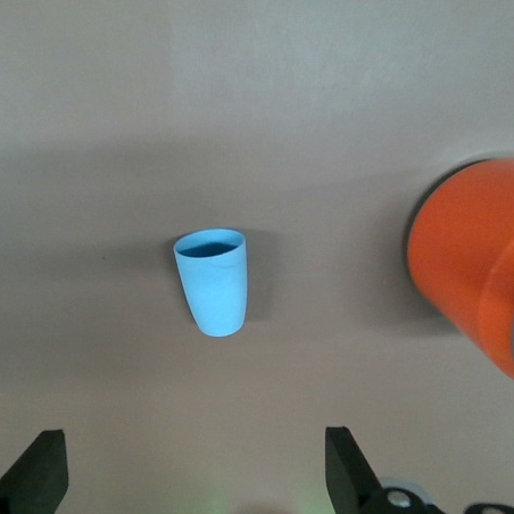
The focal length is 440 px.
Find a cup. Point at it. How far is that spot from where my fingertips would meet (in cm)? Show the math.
Where the fingertips would meet: at (196, 434), depth ≈ 16.4 cm
Cup: at (212, 283), depth ≈ 45.7 cm
Forward = object depth − fingertip depth = 45.7 − 16.4 = 29.3 cm
Right of the fingertips ≈ -0.3 cm
Down from the fingertips ≈ -5.0 cm
Straight-line distance = √(forward² + right² + down²) = √(29.3² + (-0.3)² + (-5.0)²) = 29.7 cm
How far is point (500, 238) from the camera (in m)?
0.35
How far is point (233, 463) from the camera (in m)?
0.63
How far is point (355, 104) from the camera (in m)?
0.45
